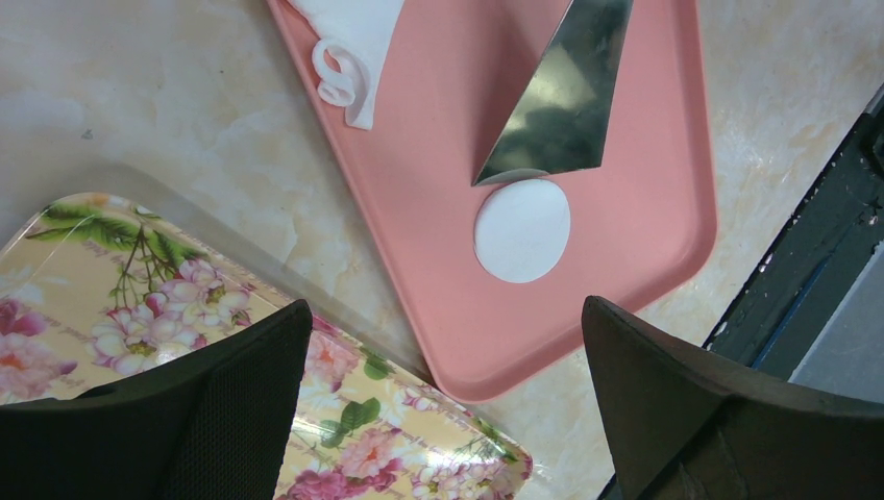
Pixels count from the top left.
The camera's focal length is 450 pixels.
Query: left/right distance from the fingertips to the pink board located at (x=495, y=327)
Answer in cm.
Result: right: 2.8cm
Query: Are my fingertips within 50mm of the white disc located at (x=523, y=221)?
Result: no
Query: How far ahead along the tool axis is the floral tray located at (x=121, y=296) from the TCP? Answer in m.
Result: approximately 0.027m
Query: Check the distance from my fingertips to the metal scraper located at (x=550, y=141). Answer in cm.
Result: approximately 13.1cm
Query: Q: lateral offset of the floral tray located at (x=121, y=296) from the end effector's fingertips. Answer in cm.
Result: left: 14.1cm
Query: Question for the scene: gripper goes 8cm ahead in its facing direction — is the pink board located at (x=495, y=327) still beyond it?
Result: no
